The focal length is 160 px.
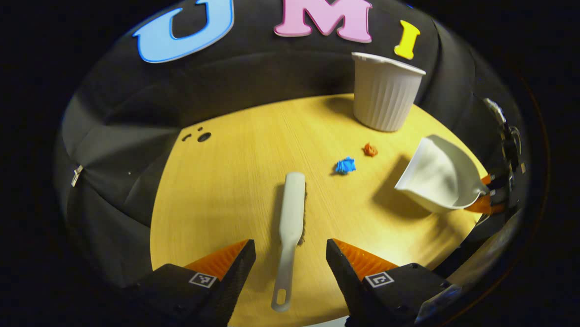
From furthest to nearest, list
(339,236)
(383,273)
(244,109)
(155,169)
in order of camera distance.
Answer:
1. (244,109)
2. (155,169)
3. (339,236)
4. (383,273)

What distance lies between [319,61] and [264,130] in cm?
33.2

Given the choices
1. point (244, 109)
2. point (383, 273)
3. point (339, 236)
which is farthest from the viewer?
point (244, 109)

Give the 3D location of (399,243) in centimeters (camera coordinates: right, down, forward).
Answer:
(21.5, 17.1, 21.3)

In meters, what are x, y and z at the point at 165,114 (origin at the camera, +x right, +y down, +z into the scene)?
(-0.426, -0.201, 0.397)

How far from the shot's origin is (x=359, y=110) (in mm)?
454

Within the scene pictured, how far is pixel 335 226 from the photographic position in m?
0.26

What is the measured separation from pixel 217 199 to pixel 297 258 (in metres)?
0.22

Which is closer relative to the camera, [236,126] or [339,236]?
[339,236]

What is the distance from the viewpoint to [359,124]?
486 mm

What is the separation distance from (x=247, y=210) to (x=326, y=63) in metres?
0.55

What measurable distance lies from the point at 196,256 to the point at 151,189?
12.43 inches

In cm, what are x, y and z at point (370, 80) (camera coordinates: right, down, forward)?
(21.7, -25.9, 33.4)

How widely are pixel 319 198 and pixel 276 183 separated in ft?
0.33

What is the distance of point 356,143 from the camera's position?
1.386 ft

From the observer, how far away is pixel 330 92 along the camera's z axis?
57.4 centimetres

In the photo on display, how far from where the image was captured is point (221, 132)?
50.4 cm

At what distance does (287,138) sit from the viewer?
17.97 inches

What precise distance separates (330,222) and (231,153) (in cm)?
32.6

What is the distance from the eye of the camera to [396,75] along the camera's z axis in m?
0.27

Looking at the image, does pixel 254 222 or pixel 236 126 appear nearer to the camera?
pixel 254 222

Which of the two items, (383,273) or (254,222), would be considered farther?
(254,222)

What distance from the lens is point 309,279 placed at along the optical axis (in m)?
0.19
